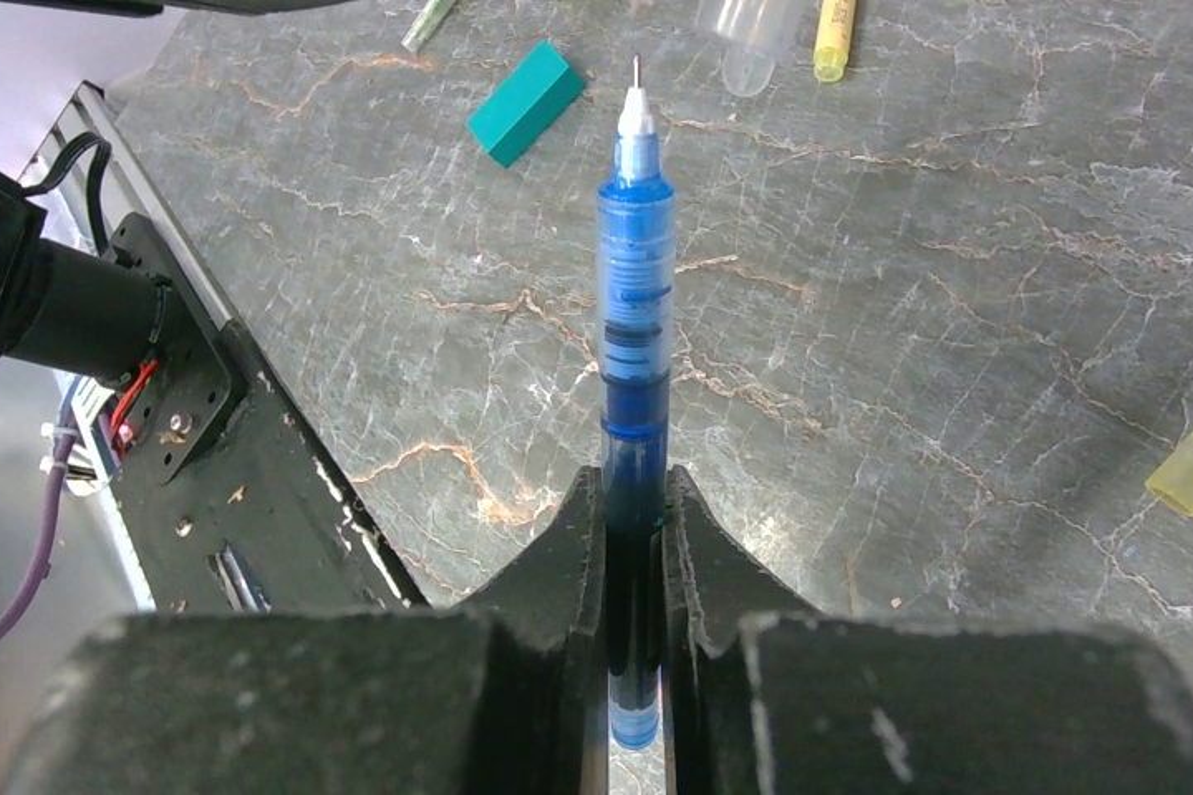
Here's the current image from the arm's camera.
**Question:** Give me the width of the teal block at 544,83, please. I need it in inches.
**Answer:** 1.0 in

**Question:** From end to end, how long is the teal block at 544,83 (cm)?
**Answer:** 4.8 cm

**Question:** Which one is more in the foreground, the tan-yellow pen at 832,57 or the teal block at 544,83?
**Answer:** the tan-yellow pen

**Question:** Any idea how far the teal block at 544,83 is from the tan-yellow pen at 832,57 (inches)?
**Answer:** 4.7 in

